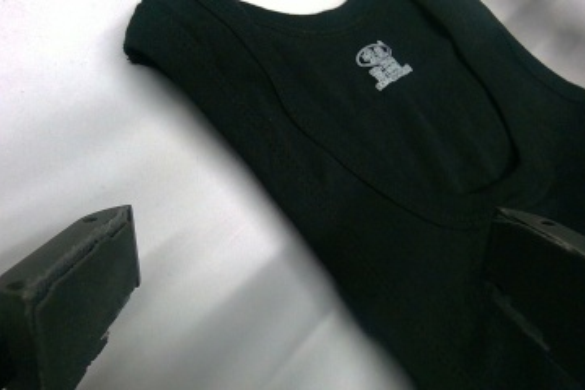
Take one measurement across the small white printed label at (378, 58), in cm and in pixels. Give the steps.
Real span ≈ 2.3 cm
Endpoints: (369, 45), (395, 80)
Span in pixels = √((395 - 369)² + (80 - 45)²) = 44 px
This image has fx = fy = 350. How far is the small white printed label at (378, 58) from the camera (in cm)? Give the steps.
Distance from the camera = focal length × real span / span in pixels = 350 × 2.3 / 44 = 18.3 cm
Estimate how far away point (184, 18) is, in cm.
14.6
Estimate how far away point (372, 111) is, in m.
0.16
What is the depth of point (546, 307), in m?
0.07
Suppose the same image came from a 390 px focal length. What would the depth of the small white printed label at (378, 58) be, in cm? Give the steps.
Distance from the camera = focal length × real span / span in pixels = 390 × 2.3 / 44 = 20.4 cm
